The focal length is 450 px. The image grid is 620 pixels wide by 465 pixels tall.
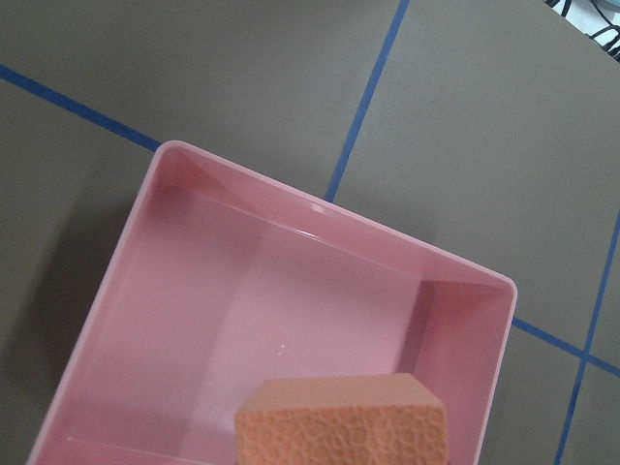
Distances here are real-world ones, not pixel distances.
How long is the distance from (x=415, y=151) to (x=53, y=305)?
379 mm

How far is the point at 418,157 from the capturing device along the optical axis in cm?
49.7

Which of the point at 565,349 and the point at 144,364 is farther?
the point at 565,349

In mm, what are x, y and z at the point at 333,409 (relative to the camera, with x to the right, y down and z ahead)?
(7, 54, 138)

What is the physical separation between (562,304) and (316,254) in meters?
0.337

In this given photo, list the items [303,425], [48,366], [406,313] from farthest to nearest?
[406,313] → [48,366] → [303,425]

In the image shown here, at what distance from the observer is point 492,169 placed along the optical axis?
1.748 ft

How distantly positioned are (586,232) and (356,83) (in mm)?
362

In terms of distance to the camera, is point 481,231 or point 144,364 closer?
point 144,364

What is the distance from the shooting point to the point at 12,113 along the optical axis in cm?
36.1

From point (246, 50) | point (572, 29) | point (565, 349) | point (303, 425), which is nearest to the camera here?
point (303, 425)

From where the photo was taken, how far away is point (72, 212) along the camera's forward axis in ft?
1.217

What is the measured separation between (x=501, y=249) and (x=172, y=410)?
1.300 feet

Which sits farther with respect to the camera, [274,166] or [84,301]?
[274,166]

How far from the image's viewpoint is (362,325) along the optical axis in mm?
456

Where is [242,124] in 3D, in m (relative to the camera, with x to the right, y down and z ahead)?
(-0.064, -0.105, 0.429)

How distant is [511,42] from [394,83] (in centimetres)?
18.3

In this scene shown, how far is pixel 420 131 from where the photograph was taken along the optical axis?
50.0 cm

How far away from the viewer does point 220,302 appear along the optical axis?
40.7 cm

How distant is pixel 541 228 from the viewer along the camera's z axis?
1.821 ft

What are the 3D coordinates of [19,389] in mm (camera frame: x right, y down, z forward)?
(-227, 122, 351)

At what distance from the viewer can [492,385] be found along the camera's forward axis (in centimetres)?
38.7

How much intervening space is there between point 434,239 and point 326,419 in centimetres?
38.8
